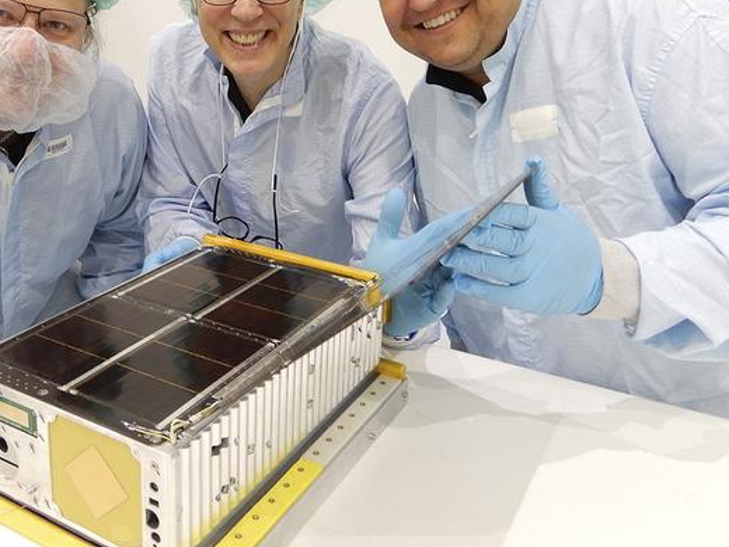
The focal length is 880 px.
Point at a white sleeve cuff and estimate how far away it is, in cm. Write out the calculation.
Pixel: (617, 285)
Edges: (617, 319), (618, 241)
Apparent span = √((618 - 617)² + (319 - 241)²) = 78 px
Physical span ≈ 8.4 cm
Distance = focal length × physical span / apparent span = 880 × 8.4 / 78 = 94.8 cm
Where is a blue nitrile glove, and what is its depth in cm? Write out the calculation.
Pixel: (533, 255)
Edges: (446, 255), (602, 262)
Apparent span = √((602 - 446)² + (262 - 255)²) = 156 px
Physical span ≈ 16.9 cm
Distance = focal length × physical span / apparent span = 880 × 16.9 / 156 = 95.3 cm
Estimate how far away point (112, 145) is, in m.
1.395
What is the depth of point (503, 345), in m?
1.206
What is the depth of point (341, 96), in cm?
136.0
